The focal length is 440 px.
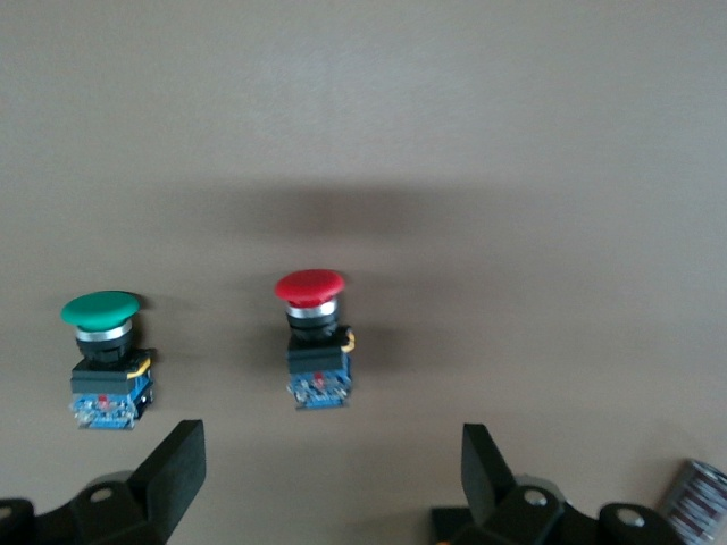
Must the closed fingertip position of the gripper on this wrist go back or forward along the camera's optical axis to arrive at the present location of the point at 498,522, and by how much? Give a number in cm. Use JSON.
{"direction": "back", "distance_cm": 6.8}

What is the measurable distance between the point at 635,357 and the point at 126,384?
31.8cm

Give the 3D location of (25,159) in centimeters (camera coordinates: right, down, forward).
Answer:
(-19.0, -6.4, 24.3)

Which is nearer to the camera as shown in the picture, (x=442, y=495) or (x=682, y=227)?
(x=682, y=227)

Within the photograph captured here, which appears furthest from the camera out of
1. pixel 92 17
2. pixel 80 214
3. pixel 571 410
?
pixel 571 410

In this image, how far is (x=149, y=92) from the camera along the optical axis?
236 mm

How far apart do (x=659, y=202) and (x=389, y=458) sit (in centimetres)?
23.7

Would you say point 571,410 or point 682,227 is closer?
point 682,227

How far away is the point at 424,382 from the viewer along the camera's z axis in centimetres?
28.9

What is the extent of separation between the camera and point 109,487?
0.109 metres

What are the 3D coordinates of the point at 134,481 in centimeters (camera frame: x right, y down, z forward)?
(-6.1, 5.4, 11.4)

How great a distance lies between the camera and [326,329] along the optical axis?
0.249 metres

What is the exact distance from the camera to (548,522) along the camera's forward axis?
9.6 cm

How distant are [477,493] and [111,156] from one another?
0.811ft

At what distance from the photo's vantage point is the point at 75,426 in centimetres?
29.0

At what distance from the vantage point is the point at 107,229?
0.255m

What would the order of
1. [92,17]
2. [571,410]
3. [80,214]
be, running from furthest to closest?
[571,410] > [80,214] > [92,17]

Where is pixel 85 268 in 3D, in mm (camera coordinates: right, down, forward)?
(-168, -3, 261)

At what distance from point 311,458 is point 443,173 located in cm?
20.8

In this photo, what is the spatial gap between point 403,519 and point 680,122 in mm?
315

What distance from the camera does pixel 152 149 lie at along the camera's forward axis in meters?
0.244

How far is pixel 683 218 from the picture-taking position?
0.264m

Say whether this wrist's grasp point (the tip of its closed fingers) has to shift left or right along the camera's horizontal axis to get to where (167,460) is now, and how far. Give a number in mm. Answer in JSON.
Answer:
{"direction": "left", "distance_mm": 45}

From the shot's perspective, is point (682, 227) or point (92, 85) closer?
point (92, 85)

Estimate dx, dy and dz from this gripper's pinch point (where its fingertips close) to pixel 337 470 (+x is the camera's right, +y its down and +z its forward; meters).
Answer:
(-0.009, 0.077, 0.142)

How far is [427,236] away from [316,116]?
93 mm

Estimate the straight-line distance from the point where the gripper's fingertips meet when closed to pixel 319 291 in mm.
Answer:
91
